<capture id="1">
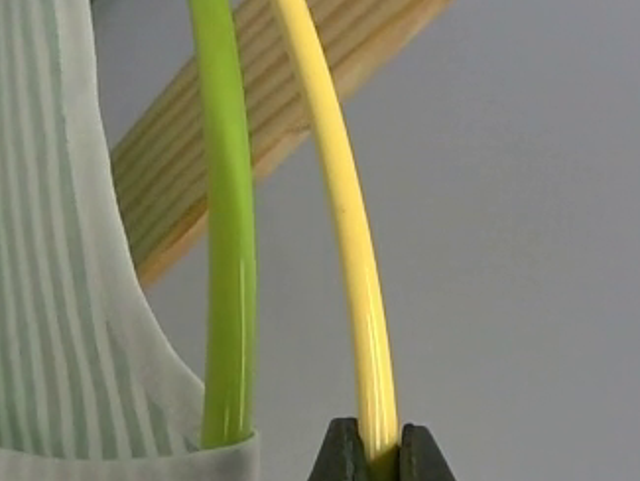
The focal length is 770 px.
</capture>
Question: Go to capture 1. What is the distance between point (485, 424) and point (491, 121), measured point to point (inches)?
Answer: Approximately 6.4 inches

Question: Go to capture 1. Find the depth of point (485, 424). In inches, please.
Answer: Approximately 16.2 inches

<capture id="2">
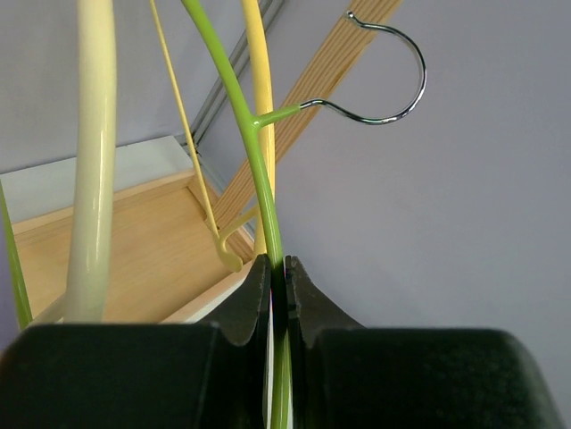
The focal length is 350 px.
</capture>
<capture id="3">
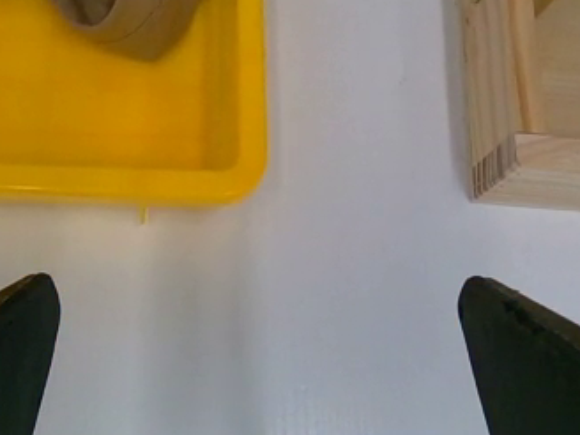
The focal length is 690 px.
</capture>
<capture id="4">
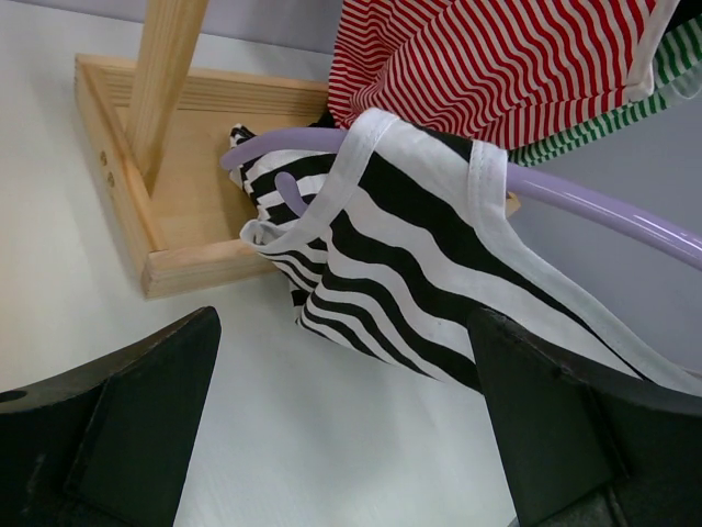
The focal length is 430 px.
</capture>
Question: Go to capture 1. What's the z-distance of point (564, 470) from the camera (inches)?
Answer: Approximately 15.1 inches

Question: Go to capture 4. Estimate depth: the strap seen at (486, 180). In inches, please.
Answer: Approximately 5.9 inches

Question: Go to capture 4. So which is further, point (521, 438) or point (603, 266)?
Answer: Point (603, 266)

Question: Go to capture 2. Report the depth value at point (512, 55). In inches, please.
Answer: Approximately 18.4 inches

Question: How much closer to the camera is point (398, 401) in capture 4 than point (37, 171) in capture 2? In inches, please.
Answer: 5.4 inches

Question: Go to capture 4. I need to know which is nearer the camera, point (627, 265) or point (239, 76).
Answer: Point (239, 76)

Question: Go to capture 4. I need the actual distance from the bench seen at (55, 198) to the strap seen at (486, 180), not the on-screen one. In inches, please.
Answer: Approximately 14.5 inches

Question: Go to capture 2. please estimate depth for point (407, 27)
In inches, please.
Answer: Approximately 20.6 inches

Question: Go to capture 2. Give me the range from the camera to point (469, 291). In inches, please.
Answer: Approximately 24.3 inches

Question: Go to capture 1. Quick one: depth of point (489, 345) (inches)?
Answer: Approximately 15.9 inches

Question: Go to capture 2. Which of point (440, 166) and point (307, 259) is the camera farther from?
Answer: Point (307, 259)

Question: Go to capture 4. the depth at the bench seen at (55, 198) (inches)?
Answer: Approximately 14.2 inches

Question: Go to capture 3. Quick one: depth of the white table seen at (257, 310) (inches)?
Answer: Approximately 12.4 inches

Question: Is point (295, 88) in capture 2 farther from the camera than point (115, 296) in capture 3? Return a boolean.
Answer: True

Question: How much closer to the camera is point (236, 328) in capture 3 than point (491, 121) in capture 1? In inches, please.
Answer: 3.1 inches

